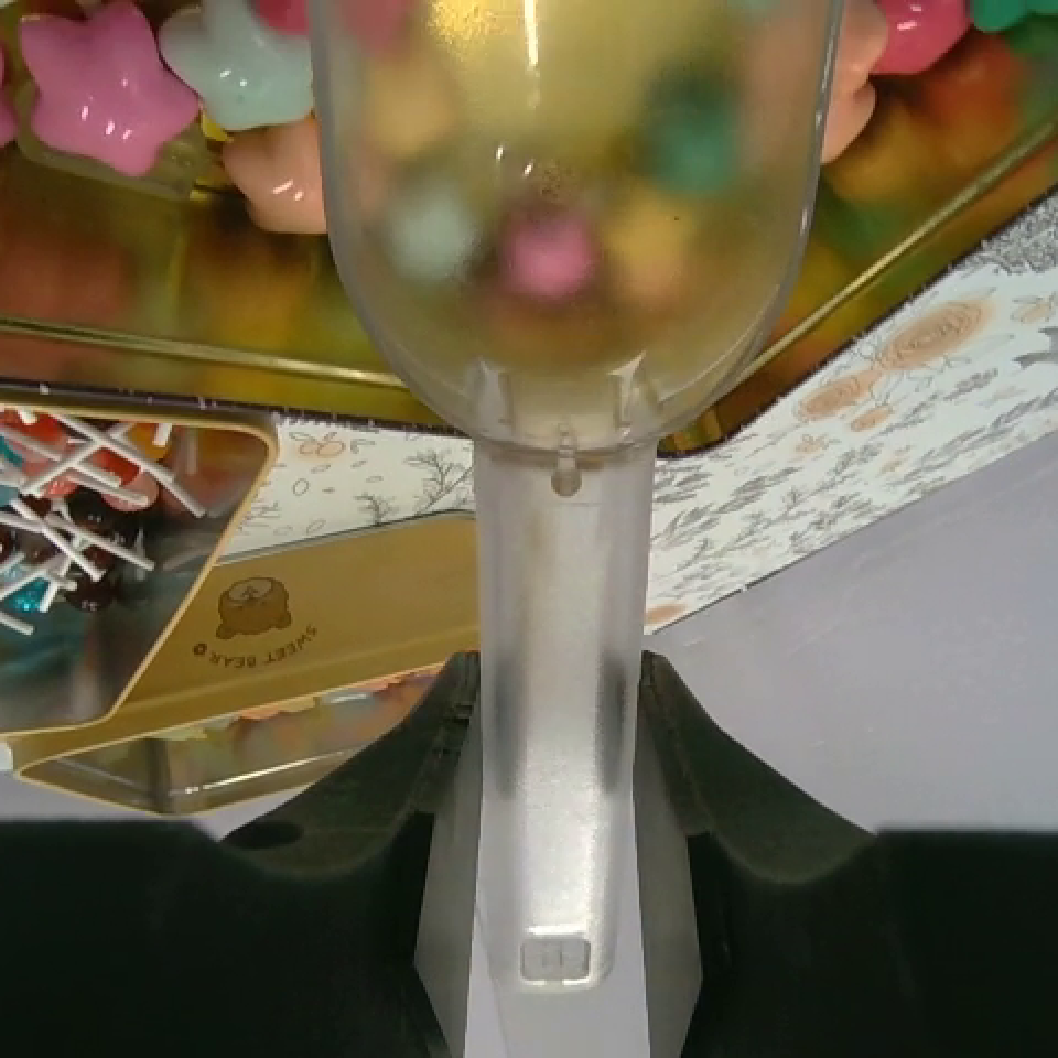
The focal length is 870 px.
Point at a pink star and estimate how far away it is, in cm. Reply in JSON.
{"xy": [111, 104], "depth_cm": 12.5}
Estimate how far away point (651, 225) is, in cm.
8.6
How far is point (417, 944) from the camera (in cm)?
7.3
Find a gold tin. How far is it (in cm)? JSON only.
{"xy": [287, 644], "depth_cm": 30.5}
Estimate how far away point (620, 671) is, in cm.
12.0
